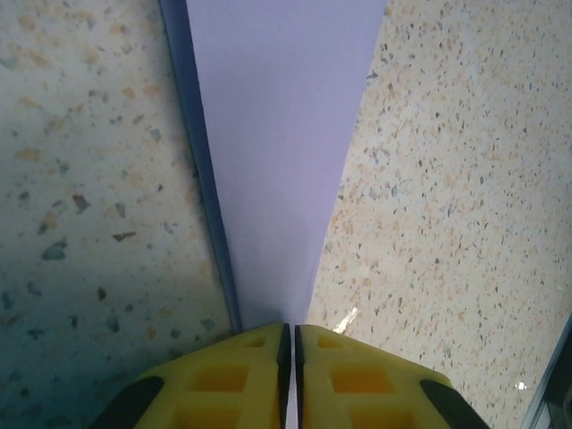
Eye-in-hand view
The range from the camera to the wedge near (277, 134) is 8.6 cm.
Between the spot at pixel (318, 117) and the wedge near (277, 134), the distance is 1.5 cm.
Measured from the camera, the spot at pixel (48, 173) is 6.2 cm away.
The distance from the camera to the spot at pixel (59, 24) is 6.2 cm.
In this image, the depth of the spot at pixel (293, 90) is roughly 8.8 cm.
